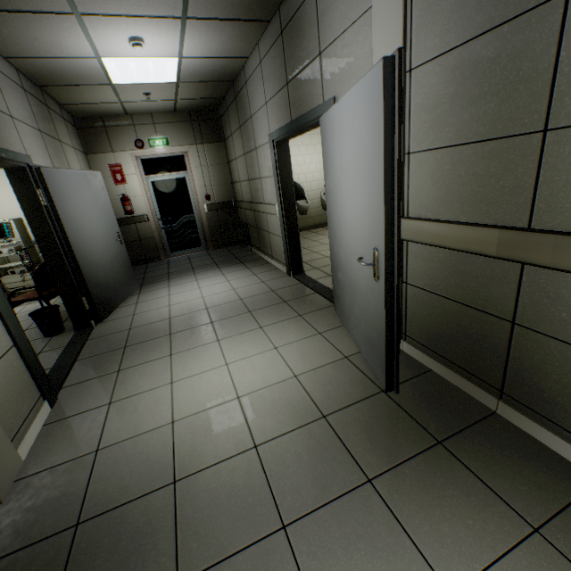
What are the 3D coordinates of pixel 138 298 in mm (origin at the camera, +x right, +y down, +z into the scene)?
(-2482, 219, 4828)

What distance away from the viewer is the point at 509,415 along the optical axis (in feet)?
5.76

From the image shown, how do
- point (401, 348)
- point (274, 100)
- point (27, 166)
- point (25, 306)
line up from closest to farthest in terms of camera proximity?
point (401, 348)
point (27, 166)
point (274, 100)
point (25, 306)

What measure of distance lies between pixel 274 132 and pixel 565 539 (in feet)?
14.6

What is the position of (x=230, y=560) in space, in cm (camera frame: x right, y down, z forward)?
(-25, 125, 129)

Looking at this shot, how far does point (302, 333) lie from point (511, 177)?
217 centimetres

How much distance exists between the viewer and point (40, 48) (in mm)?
3236

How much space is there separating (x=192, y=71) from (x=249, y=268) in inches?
130

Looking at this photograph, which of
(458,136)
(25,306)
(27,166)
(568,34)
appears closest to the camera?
(568,34)

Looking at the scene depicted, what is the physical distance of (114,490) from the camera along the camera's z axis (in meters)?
1.68

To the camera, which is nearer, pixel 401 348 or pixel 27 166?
pixel 401 348

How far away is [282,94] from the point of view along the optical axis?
11.7 feet

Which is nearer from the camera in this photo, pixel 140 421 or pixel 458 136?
pixel 458 136

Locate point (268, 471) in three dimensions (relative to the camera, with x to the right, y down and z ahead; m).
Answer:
(-0.10, 1.09, 1.67)

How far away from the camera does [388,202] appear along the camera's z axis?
5.28 feet

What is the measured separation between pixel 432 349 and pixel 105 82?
5763 mm

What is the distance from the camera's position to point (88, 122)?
607 cm

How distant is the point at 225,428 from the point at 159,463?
0.44 metres

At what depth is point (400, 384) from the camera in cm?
218

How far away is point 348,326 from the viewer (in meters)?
2.87

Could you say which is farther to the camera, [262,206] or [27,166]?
[262,206]

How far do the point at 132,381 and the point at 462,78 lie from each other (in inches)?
130

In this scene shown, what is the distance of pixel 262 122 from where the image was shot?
14.4 feet
